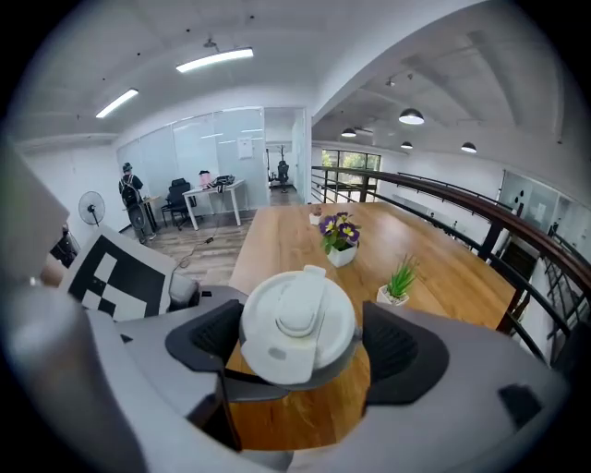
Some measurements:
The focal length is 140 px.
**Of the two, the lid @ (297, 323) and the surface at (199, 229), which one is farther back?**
the surface at (199, 229)

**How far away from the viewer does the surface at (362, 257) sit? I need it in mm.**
423 mm

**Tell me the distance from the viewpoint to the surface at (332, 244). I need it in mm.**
337 mm

